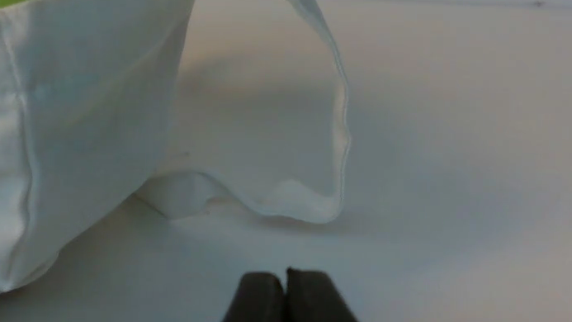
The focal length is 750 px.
I'm trying to figure out if pixel 191,262 or pixel 9,217 is closer to the camera. Which? -> Pixel 9,217.
From the camera's point of view, which is nearer: pixel 495,238 or pixel 209,114? -> Pixel 495,238.
Pixel 343,13 is further than pixel 186,229 by how much? No need to be exact. -> About 8 inches.
Compute the depth of pixel 473,77 in camera coordinates. No need to be exact. -> About 19 inches.
Please determine how far apart pixel 473,77 and pixel 186,229 are. No need to be exact. -> About 9 inches.
